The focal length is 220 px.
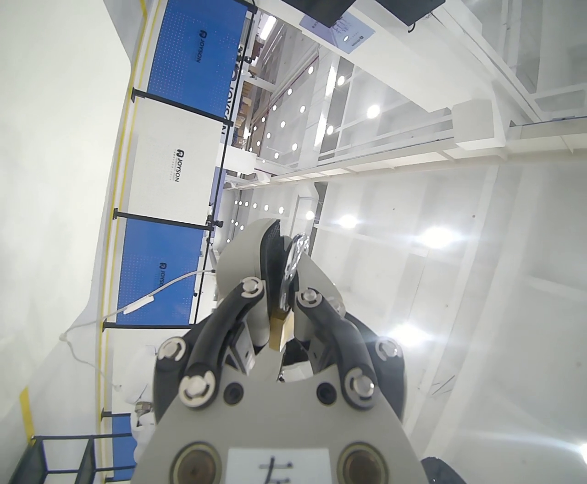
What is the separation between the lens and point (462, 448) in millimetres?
4226

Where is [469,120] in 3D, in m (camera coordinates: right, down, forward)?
(3.173, -2.096, 3.550)

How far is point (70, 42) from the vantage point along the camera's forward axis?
0.233 m

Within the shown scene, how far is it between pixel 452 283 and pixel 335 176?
5665mm

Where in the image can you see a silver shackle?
(291,273)

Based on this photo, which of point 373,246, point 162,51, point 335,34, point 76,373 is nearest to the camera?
point 76,373

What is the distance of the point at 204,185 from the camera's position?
297.0 centimetres

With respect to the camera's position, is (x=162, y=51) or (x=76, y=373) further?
(x=162, y=51)

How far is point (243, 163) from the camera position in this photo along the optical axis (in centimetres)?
1003.5

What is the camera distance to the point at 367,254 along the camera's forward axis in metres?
7.210

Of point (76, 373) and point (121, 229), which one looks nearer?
point (76, 373)

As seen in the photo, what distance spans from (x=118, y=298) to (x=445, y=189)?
7.054 meters

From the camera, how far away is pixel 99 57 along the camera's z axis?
1.040 ft

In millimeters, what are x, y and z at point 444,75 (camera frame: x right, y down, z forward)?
(2358, -2471, 3030)

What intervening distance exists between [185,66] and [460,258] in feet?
20.609

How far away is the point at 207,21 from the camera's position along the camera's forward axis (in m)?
2.502

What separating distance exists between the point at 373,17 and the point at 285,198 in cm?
892.4

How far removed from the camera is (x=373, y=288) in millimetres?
6853
